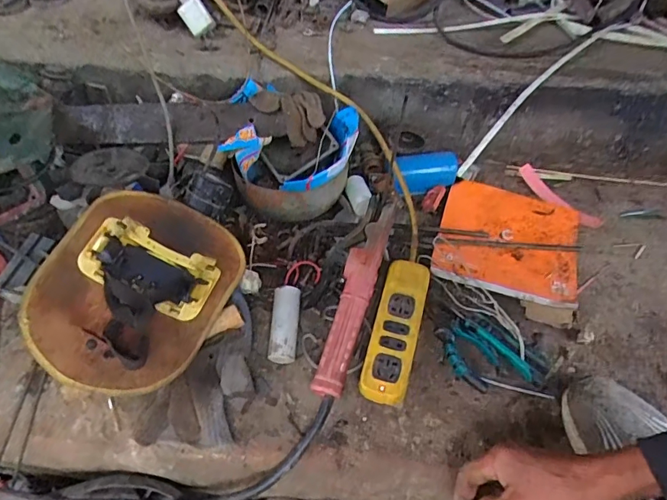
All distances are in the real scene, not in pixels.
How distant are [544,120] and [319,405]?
539mm

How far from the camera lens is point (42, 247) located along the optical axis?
680mm

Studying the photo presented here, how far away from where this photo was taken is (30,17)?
0.79 meters

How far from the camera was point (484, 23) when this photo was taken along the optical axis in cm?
76.6

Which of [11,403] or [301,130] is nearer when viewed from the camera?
[11,403]

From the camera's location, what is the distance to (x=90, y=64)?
2.476 feet

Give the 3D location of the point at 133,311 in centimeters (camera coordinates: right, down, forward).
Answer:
(-23.7, 7.3, 55.8)

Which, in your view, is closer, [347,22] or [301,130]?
[301,130]

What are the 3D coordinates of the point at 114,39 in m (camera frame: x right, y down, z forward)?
(-0.354, -0.340, 0.760)

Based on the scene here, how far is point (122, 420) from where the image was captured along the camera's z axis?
0.56 m

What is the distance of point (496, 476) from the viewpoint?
462 millimetres

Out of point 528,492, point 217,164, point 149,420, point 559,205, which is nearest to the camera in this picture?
point 528,492

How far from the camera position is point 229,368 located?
557mm

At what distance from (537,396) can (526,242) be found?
0.23 meters

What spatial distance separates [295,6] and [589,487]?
0.80m

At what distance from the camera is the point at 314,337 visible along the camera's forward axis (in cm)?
62.3

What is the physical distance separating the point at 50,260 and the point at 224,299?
0.21m

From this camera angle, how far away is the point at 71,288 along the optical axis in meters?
0.56

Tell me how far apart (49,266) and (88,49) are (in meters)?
0.41

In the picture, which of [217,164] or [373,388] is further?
[217,164]

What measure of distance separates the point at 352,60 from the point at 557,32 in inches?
13.25

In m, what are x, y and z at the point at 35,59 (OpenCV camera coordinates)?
(-0.475, -0.304, 0.752)

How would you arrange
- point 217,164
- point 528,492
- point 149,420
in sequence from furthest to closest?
point 217,164 → point 149,420 → point 528,492
